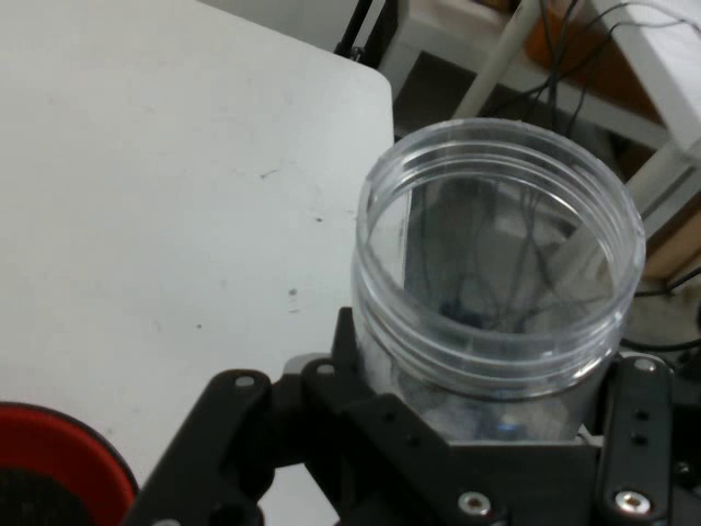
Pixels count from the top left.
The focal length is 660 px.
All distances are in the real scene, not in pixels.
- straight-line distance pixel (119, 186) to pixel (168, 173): 4.7 centimeters
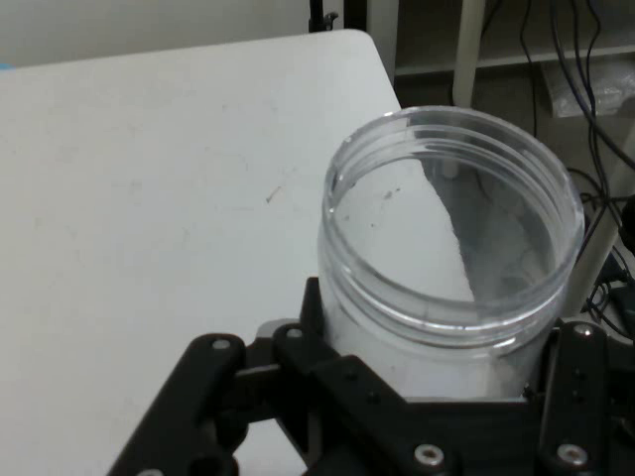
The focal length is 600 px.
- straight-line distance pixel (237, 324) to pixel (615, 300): 86.3 centimeters
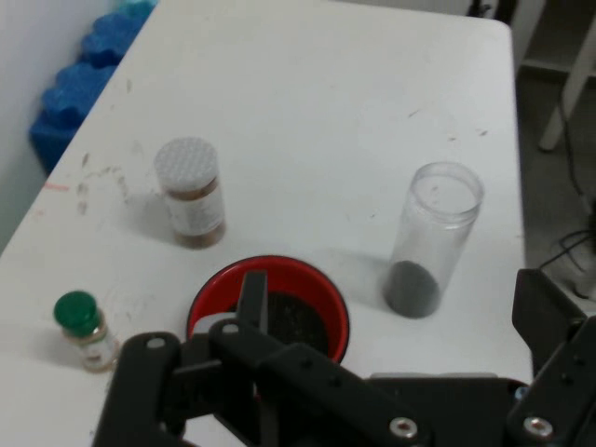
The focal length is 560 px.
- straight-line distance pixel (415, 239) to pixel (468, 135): 33.0 centimeters
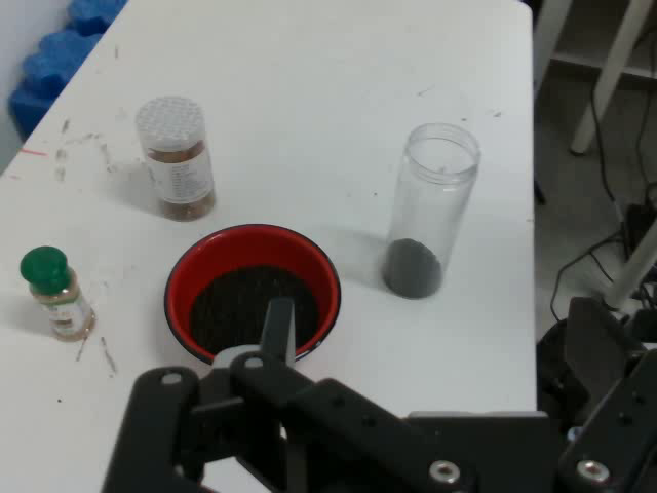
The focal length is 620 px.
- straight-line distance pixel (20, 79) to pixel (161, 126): 47.6 centimeters
